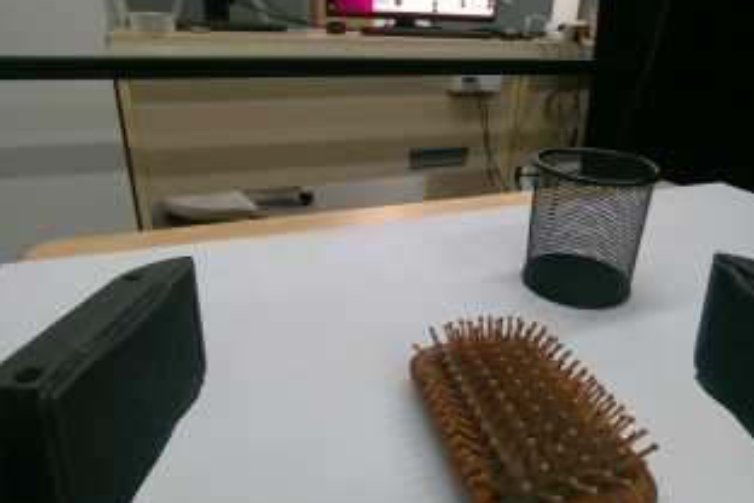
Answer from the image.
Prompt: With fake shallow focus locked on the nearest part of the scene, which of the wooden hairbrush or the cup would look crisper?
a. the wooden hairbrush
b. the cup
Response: a

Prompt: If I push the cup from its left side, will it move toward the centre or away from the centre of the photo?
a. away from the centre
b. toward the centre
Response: a

